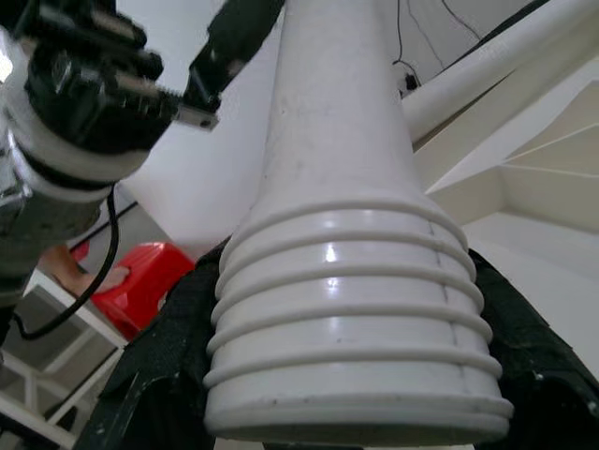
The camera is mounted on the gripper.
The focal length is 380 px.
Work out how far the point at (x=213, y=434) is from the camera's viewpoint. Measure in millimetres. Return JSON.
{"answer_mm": 61}
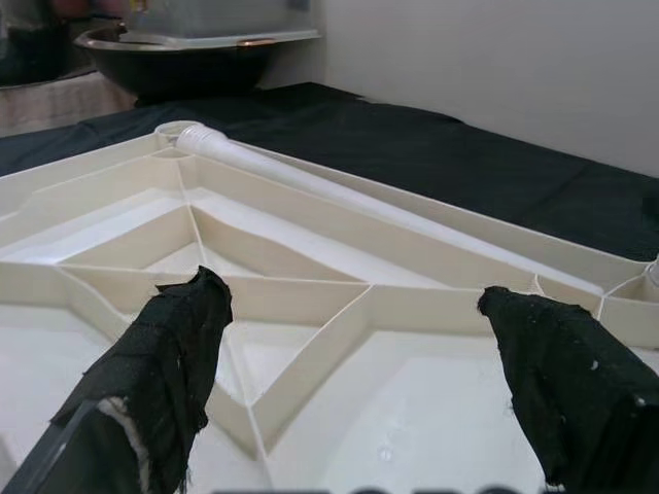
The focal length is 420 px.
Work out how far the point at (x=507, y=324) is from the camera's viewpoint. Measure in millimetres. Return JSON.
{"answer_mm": 92}
